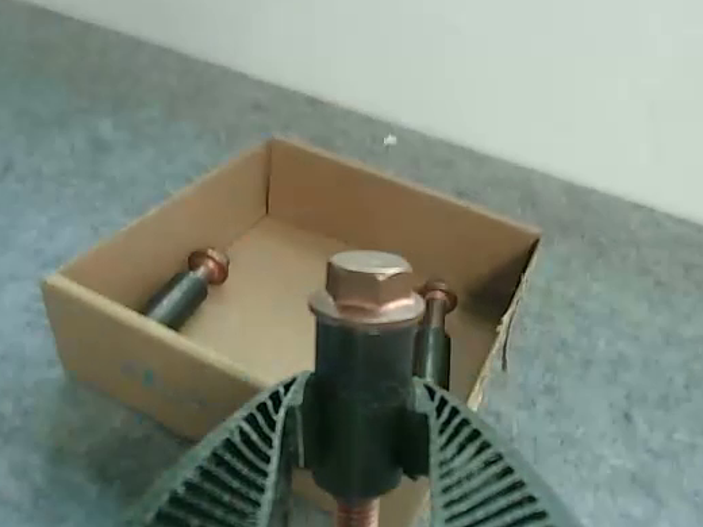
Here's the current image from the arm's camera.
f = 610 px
Estimate the distance that separates pixel (238, 29) and the pale wall located at (556, 43). I need it in centimetres.
about 25.3 cm
How far off is pixel (476, 84) from whoever took this picture, in centimetres?
about 44.4 cm
Which one's further back, pixel (277, 277) or the pale wall located at (556, 43)?
the pale wall located at (556, 43)
Pixel (453, 357) is how far from pixel (308, 356), in centimetres?
about 6.9 cm
Depth to pixel (302, 416), please. I need it in centimetres.
about 11.2 cm
Is distance camera to pixel (238, 29) smaller than 60 cm? Answer yes or no.
yes
How far back from the lens is pixel (453, 357), in centimetres?
about 28.9 cm
